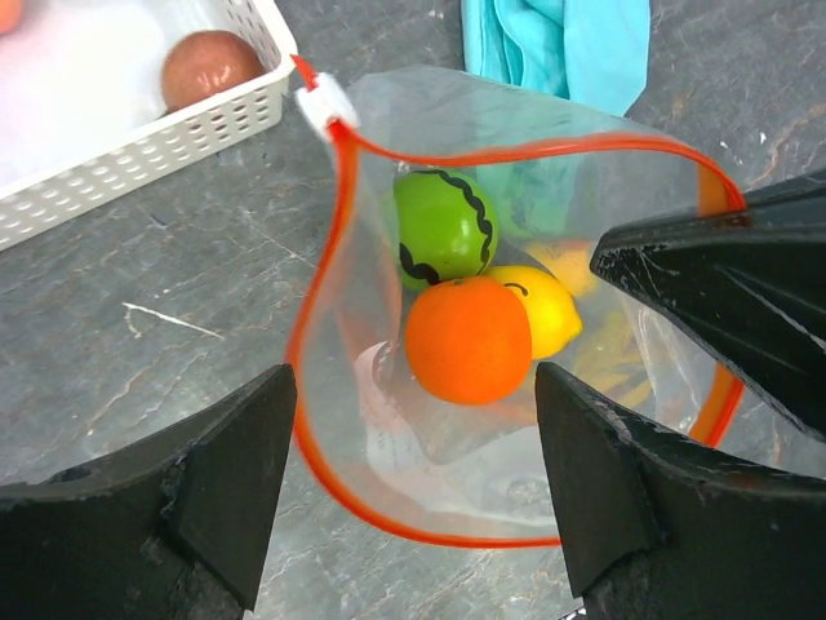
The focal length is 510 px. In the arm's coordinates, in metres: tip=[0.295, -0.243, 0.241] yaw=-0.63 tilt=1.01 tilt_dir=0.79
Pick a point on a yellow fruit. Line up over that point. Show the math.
Yellow fruit: pixel (555, 322)
Going straight down, the gripper lands at: (343, 370)
Gap right in the picture ≈ 0.127 m
Gap up in the picture ≈ 0.031 m
Picture right, in the arm's axes = (cos(yaw), sin(yaw)) = (cos(-0.63), sin(-0.63)) = (0.808, -0.589)
Picture up, in the arm's axes = (-sin(yaw), cos(yaw)) = (0.589, 0.808)
Move = gap right · picture right + gap up · picture up = 0.127 · (0.808, -0.589) + 0.031 · (0.589, 0.808) = (0.121, -0.050) m
New position = tip + move = (0.295, -0.243) + (0.121, -0.050) = (0.416, -0.293) m
Length of the move = √(0.121² + (-0.050)²) = 0.131 m
Lined up to begin with (within 0.02 m)? 0.131 ≥ 0.02, so no
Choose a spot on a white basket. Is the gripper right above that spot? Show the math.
White basket: pixel (35, 203)
Going straight down, the gripper lands at: (343, 370)
Gap right in the picture ≈ -0.181 m
Gap up in the picture ≈ 0.095 m
Picture right, in the arm's axes = (cos(yaw), sin(yaw)) = (cos(-0.63), sin(-0.63)) = (0.808, -0.589)
Picture up, in the arm's axes = (-sin(yaw), cos(yaw)) = (0.589, 0.808)
Move = gap right · picture right + gap up · picture up = -0.181 · (0.808, -0.589) + 0.095 · (0.589, 0.808) = (-0.090, 0.183) m
New position = tip + move = (0.295, -0.243) + (-0.090, 0.183) = (0.205, -0.060) m
Length of the move = √((-0.090)² + 0.183²) = 0.204 m
Lined up (within 0.02 m)? 0.204 ≥ 0.02, so no
